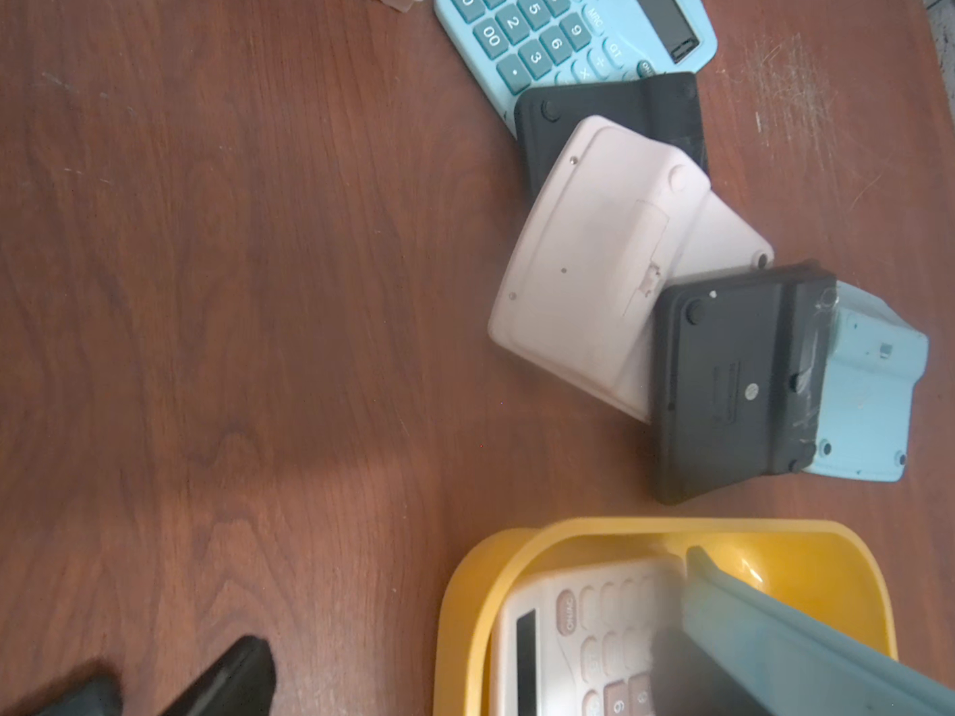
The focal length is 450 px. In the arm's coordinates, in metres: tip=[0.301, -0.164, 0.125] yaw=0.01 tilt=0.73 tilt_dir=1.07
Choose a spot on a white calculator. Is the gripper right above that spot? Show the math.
White calculator: at (571, 706)
Spot straight below the gripper: (358, 551)
Gap right in the picture ~ 0.079 m
Gap up in the picture ~ -0.055 m
Picture right, in the arm's axes = (cos(yaw), sin(yaw)) = (cos(0.01), sin(0.01)) = (1.000, 0.010)
Picture up, in the arm's axes = (-sin(yaw), cos(yaw)) = (-0.010, 1.000)
Move = gap right * picture right + gap up * picture up = 0.079 * (1.000, 0.010) + (-0.055) * (-0.010, 1.000) = (0.080, -0.054) m
New position = tip + move = (0.301, -0.164) + (0.080, -0.054) = (0.381, -0.218) m
Distance to move = sqrt(0.080**2 + (-0.054)**2) = 0.097 m
Lined up (within 0.02 m)? 0.097 >= 0.02, so no
